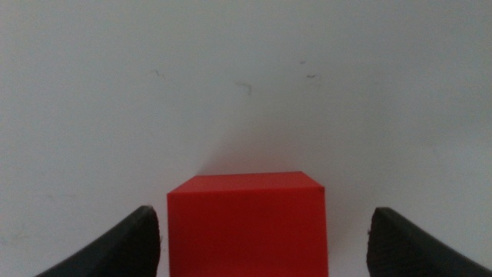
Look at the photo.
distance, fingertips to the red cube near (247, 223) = 0.9 centimeters
